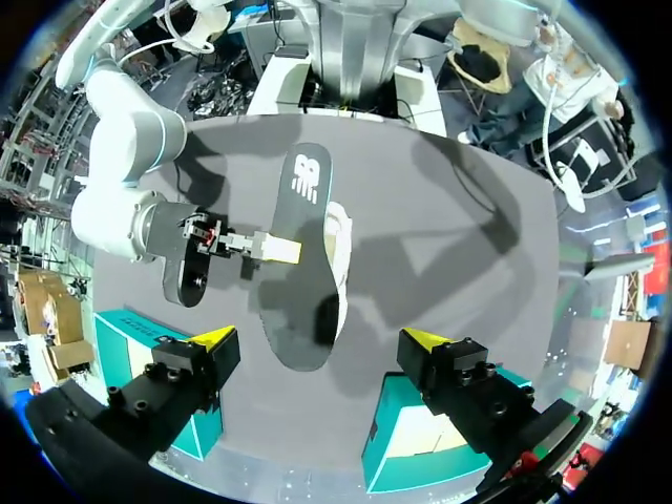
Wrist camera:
(1) What's the range from the camera to the insole @ (297, 267)? In inches, please. Answer in JSON.
Solution: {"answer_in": 9.3}
(2) the shoe @ (338, 237) further than 40 in from cam
Answer in JSON.
Solution: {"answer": false}
(3) Calculate the distance from the insole @ (297, 267) to the shoe @ (338, 237). In inches, please. Answer in JSON.
Solution: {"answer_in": 6.8}
(4) Find the depth of the surface at (355, 197). In inches, please. Answer in JSON.
Solution: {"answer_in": 19.0}
(5) How much farther from the camera is the surface at (240, 337) than the surface at (297, 169)? In inches, please. Answer in JSON.
Solution: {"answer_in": 8.0}
